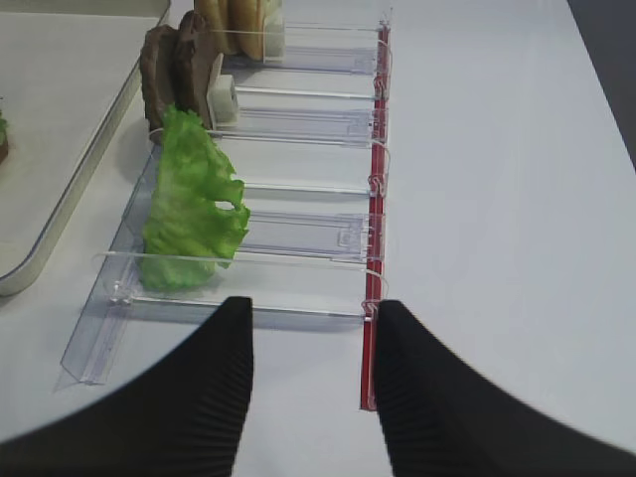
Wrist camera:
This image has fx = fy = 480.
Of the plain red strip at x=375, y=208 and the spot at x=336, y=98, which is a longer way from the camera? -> the spot at x=336, y=98
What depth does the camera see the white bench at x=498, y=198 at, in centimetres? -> 36.4 centimetres
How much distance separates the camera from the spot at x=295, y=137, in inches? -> 15.9 inches
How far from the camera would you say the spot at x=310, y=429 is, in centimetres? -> 26.5 centimetres
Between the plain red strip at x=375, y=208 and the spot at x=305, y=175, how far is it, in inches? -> 2.4 inches
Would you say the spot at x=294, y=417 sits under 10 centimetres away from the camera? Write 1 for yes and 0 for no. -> 0
